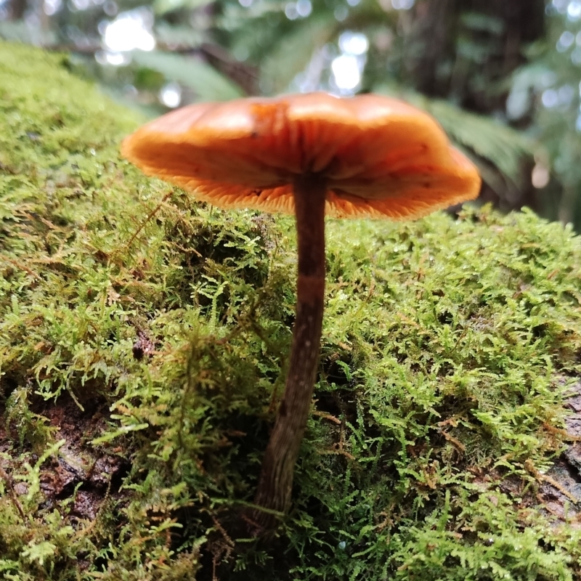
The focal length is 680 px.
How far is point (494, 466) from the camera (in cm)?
10.5
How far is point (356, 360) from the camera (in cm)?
11.2
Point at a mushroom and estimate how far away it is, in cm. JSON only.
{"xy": [310, 187], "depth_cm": 9.1}
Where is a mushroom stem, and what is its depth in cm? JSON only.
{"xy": [301, 352], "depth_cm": 9.1}
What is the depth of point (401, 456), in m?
0.105
